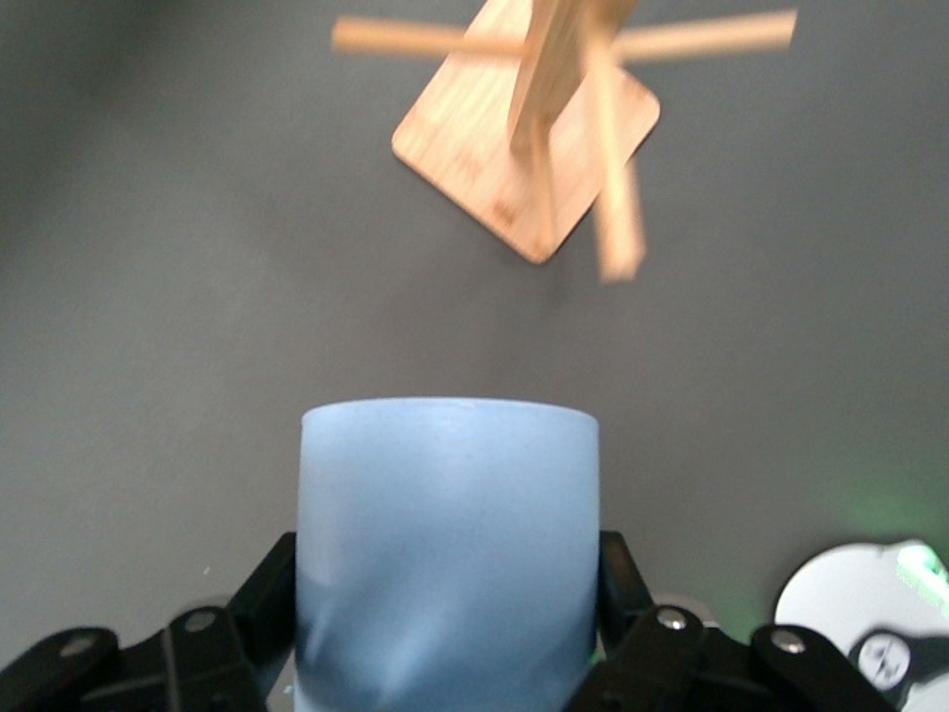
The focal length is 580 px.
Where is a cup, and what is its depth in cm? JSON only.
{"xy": [450, 527], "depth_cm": 10.8}
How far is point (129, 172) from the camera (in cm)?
47.6
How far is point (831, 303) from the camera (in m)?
0.50
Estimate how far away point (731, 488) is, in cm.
53.6
